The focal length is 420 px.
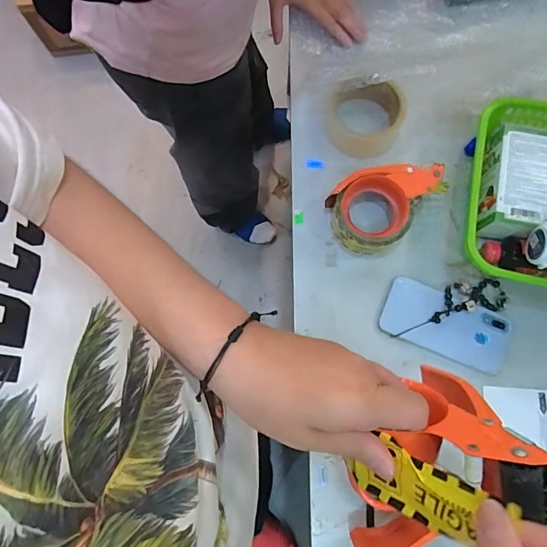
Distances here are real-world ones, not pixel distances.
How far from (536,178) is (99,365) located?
52.0 cm

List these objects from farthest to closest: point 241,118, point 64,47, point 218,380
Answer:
point 64,47
point 241,118
point 218,380

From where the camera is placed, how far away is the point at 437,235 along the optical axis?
561mm

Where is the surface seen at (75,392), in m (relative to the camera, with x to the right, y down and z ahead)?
(-0.080, 0.048, 0.172)

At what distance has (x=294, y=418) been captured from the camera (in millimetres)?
243

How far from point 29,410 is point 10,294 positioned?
0.04 m

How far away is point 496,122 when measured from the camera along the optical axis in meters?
0.52

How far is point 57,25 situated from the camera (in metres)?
0.57

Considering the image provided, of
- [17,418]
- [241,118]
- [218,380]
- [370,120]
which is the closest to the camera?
[17,418]

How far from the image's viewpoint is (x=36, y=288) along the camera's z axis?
175mm

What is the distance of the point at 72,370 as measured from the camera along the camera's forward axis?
0.17 m

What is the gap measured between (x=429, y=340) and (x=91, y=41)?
53.3 cm

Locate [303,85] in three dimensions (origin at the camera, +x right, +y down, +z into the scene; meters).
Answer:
(0.041, -0.263, 0.595)

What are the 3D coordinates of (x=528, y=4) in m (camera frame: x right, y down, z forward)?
(0.370, -0.391, 0.615)

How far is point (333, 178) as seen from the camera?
577 millimetres

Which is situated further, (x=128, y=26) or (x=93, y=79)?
(x=93, y=79)

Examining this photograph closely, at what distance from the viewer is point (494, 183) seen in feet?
1.68

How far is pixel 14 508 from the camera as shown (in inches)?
5.82

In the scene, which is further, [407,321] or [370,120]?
[370,120]

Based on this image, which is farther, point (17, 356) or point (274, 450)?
point (274, 450)

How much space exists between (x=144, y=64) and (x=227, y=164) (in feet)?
1.01

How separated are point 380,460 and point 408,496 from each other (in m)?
0.03

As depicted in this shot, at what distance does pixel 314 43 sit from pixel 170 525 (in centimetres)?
61.6
